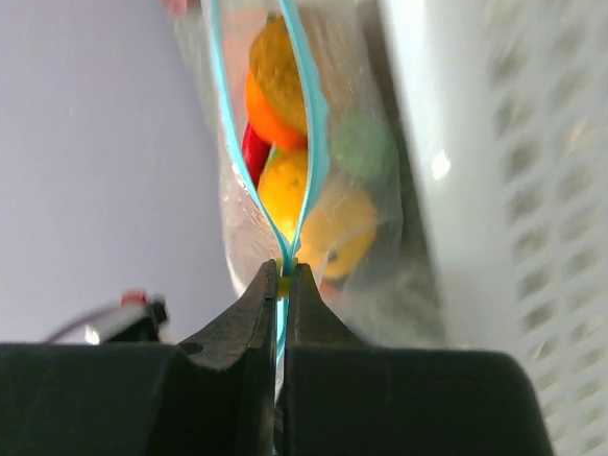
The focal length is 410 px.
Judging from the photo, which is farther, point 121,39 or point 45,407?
point 121,39

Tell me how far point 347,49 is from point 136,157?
55.1cm

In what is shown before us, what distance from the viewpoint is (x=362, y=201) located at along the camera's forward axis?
0.171 m

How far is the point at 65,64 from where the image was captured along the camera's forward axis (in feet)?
1.904

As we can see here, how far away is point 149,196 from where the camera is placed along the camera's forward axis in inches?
26.10

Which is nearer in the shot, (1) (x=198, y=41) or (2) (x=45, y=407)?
(2) (x=45, y=407)

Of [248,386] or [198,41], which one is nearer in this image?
[248,386]

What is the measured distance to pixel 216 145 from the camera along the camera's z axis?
64.6 centimetres

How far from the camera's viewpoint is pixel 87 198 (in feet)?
2.048

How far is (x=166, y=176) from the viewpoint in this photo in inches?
26.32

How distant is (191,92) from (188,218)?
8.19 inches

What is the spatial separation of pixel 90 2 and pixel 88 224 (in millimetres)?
327

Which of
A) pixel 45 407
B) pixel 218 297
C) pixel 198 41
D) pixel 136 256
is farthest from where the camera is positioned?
pixel 218 297

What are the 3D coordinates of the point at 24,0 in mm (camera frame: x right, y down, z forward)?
(-383, -312, 548)

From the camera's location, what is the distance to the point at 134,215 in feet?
2.160

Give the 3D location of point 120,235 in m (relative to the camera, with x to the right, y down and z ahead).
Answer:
(-0.295, 0.012, 0.654)

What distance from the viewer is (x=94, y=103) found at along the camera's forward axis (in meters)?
0.606

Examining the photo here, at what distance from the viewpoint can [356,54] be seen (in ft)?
0.576

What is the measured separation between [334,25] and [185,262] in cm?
59.4

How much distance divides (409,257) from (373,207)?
14.4 centimetres

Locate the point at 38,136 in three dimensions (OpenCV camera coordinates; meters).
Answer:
(-0.385, -0.133, 0.582)

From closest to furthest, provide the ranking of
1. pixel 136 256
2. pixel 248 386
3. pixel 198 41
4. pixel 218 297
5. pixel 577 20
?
pixel 248 386
pixel 577 20
pixel 198 41
pixel 136 256
pixel 218 297

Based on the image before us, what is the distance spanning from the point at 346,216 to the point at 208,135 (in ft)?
1.851
